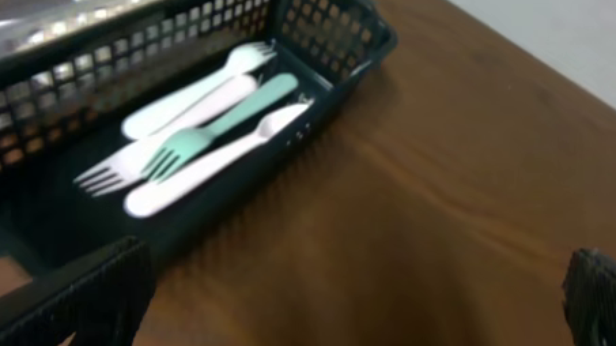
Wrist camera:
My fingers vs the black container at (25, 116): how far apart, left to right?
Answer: For the black container at (25, 116): 7.3 inches left.
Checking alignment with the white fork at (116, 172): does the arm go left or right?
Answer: Left.
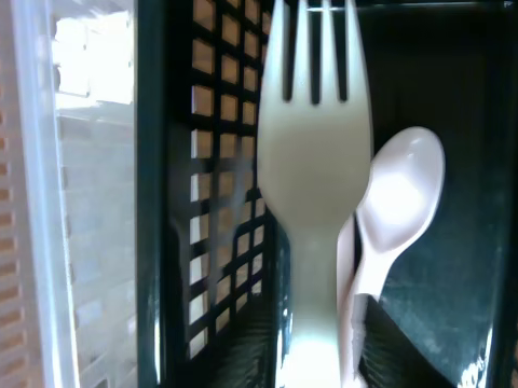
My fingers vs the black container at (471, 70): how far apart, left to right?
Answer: For the black container at (471, 70): 2.6 inches right.
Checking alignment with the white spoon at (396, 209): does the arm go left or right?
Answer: Right.
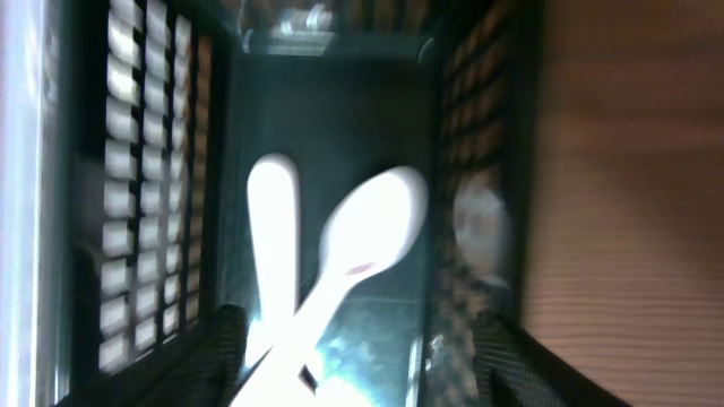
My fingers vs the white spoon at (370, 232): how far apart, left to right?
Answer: For the white spoon at (370, 232): 0.2 inches right.
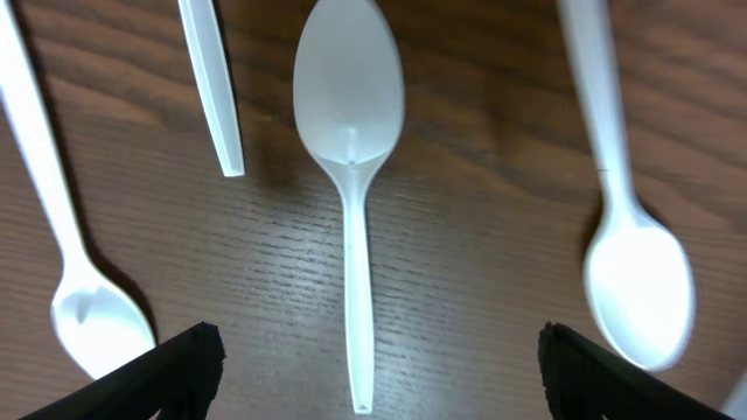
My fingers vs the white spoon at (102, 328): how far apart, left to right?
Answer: For the white spoon at (102, 328): 4.4 inches left.
